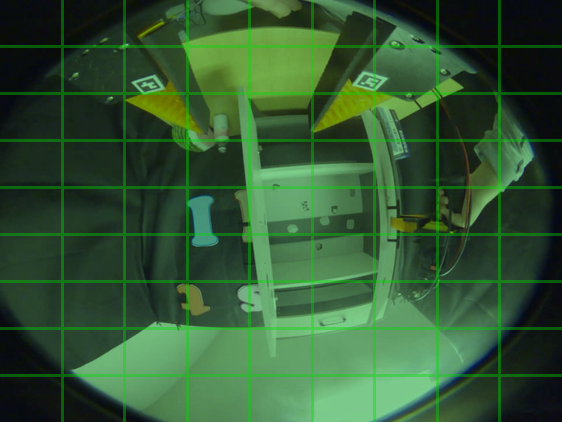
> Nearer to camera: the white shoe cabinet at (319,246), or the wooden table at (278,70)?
the wooden table
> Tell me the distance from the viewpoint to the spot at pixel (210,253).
~945 millimeters
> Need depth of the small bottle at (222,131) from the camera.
~685 millimeters
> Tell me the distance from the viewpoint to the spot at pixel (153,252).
~864 millimeters
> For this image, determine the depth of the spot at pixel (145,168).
~902 millimeters
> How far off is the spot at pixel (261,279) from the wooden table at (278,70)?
~636 millimeters
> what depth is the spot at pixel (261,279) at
~355 millimeters
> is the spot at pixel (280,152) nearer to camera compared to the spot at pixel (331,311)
no
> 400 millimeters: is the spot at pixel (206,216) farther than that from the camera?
yes
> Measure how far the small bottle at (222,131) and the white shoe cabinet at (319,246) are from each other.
~751 millimeters
